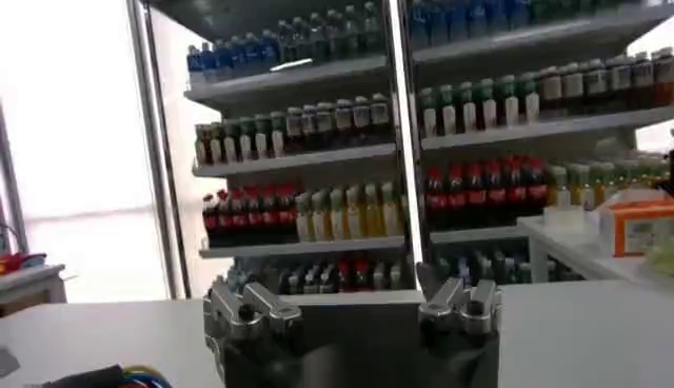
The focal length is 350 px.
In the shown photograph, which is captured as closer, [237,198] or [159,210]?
[237,198]

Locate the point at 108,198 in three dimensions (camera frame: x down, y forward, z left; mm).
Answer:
(-14, 2407, 1614)

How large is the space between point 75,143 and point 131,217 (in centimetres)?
66.4

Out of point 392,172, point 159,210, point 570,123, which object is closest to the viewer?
point 570,123

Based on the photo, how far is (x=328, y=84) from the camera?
149.4 cm

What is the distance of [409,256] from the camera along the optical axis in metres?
1.264

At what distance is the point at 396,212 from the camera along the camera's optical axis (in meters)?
1.363

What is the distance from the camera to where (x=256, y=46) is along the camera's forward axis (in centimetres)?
149.9

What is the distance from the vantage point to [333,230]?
1.422m

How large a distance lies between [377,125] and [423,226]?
44.5cm

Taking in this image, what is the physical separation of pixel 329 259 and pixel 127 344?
1138mm

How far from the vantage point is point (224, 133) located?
5.036 ft

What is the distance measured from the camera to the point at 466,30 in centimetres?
132.9

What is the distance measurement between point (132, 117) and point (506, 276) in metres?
2.386

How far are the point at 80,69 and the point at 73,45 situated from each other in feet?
0.517

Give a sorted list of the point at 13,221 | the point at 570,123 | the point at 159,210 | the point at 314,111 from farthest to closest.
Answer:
the point at 13,221 > the point at 159,210 > the point at 314,111 > the point at 570,123

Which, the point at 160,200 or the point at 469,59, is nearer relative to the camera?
the point at 469,59

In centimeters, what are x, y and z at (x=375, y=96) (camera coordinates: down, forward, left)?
(-41.4, 138.7, -13.7)

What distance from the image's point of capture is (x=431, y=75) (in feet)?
4.626

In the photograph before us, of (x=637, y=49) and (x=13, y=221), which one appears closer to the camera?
(x=637, y=49)

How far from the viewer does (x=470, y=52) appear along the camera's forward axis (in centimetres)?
127.6

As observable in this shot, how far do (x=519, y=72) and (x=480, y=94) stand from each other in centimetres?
31.8

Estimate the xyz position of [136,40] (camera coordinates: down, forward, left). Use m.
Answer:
(-1.017, 2.198, 1.302)
